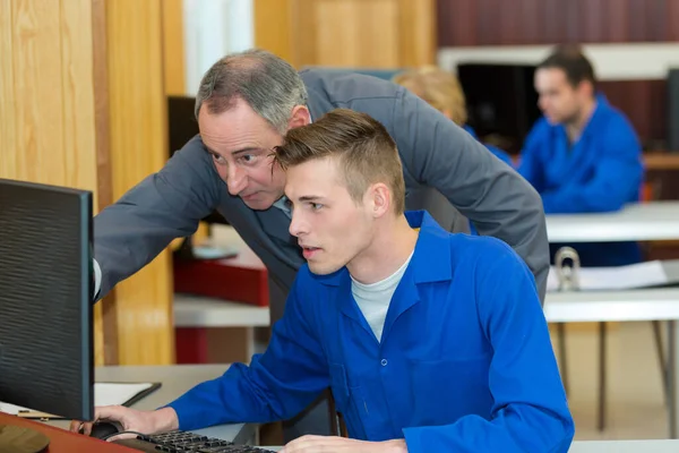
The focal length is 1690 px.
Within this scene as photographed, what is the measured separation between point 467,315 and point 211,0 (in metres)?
5.39

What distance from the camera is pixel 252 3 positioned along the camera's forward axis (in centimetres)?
852

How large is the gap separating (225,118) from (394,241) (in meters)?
0.44

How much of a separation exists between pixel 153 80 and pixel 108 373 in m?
0.81

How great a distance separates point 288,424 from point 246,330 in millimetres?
1281

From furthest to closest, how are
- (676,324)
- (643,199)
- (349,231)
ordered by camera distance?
(643,199), (676,324), (349,231)

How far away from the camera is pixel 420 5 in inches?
421

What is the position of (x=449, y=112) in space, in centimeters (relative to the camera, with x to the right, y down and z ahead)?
(38, -39, 577)

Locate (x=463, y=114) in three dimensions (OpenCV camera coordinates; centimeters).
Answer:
(44, -39, 595)

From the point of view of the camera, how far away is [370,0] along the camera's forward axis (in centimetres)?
1066

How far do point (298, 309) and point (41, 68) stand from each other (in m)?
0.91

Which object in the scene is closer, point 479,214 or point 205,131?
point 205,131

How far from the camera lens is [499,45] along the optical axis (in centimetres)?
1123

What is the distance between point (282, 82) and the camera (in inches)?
119

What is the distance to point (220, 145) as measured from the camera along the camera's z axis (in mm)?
2927

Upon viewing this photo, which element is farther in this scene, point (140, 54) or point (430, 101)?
point (430, 101)

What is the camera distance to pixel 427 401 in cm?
268

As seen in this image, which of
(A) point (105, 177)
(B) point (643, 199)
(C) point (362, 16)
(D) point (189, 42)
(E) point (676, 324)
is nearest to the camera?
(A) point (105, 177)

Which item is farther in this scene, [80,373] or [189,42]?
[189,42]

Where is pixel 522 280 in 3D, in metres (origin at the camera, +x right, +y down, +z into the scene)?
(0.27, 0.08, 2.52)

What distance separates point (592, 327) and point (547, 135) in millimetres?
1554

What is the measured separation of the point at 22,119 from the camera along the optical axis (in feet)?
11.4

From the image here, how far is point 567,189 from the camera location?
6820 millimetres
